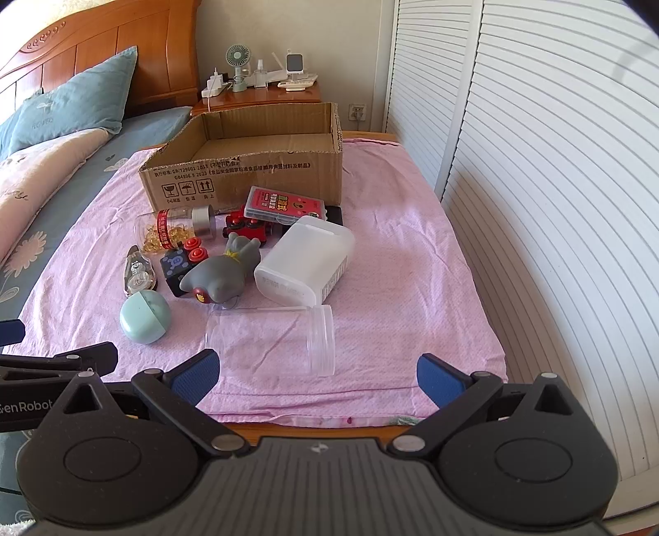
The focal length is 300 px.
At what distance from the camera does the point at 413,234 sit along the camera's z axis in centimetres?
34.4

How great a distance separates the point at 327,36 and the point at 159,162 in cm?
118.8

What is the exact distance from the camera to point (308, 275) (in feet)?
0.836

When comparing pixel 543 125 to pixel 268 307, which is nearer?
pixel 268 307

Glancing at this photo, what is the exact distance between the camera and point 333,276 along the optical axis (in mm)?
267

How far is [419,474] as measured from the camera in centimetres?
4.6

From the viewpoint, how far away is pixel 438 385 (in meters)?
0.108

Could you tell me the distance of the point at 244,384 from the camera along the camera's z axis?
0.226 metres

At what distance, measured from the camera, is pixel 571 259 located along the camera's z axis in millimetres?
326

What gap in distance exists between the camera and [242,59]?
0.961 metres

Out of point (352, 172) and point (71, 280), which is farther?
point (352, 172)

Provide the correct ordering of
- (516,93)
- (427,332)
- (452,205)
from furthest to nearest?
(452,205)
(516,93)
(427,332)

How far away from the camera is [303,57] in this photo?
1.116m

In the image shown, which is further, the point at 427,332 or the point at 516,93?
the point at 516,93

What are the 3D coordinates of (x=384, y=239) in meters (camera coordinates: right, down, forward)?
(0.076, -0.050, 0.342)

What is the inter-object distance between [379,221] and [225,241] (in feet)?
0.606

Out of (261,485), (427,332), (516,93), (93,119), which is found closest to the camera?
(261,485)

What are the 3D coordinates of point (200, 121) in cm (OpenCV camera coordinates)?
(-21.7, -29.8, 48.1)

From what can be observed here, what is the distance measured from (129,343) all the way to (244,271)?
134 mm

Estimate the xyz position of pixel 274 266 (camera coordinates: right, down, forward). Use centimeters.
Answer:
(-3.8, -1.4, 26.2)

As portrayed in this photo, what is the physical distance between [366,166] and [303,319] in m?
0.302

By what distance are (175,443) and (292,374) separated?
185mm

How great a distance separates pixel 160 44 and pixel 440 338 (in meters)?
1.387
